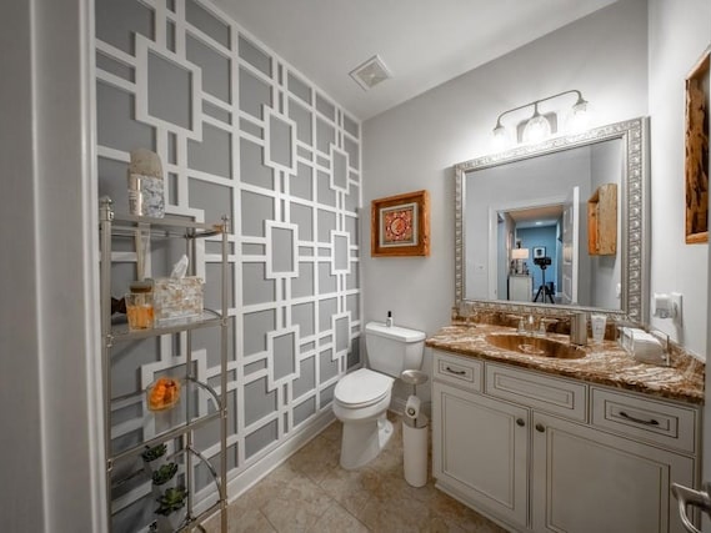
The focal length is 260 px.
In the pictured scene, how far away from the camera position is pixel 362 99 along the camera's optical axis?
2.01 m

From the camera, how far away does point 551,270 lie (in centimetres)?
149

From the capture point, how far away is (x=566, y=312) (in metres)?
1.43

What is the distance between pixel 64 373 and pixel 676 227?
6.06 feet

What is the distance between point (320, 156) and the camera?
6.24ft

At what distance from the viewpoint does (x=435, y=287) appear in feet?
6.29

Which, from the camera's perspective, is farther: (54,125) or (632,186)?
(632,186)

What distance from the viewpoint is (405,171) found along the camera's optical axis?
6.75 feet

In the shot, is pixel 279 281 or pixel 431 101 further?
pixel 431 101

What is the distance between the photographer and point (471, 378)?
1.23 metres

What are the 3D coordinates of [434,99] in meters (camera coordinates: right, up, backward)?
(0.57, 1.22, -1.89)

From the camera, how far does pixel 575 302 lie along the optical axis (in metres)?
1.41

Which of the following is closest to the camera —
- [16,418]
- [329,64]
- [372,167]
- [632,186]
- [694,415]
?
[16,418]

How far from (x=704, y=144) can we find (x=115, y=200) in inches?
82.3

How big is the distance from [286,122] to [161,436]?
5.54ft

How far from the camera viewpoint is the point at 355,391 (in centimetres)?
159

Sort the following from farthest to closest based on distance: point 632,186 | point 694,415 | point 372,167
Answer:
1. point 372,167
2. point 632,186
3. point 694,415

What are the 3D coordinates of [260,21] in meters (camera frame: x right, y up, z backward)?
(-0.51, 1.31, -1.39)

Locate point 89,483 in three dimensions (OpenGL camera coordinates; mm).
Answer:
(-408, -333, -397)

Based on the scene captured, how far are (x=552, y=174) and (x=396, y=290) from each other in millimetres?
1245

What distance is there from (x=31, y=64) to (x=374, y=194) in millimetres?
2013

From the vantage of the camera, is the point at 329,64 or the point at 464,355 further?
the point at 329,64

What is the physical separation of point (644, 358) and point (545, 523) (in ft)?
2.54
